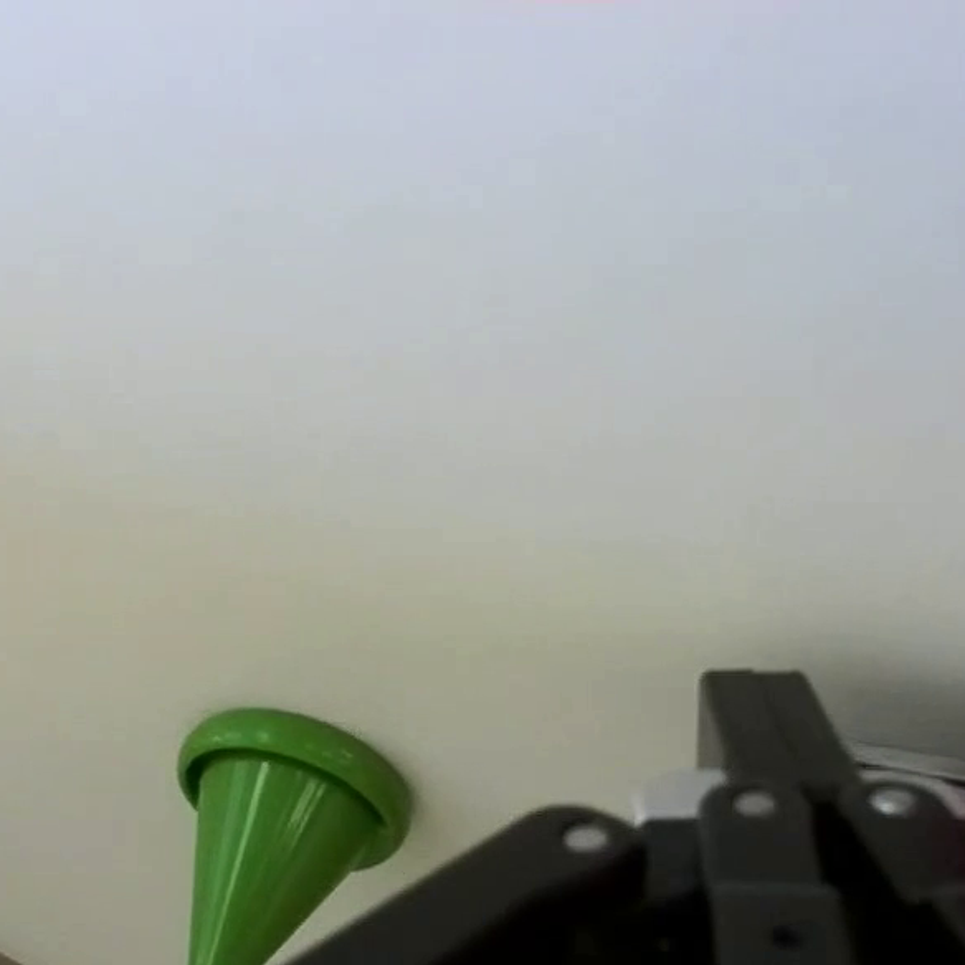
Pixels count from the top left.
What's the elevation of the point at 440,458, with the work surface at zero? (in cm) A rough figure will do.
0
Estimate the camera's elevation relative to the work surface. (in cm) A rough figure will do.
18
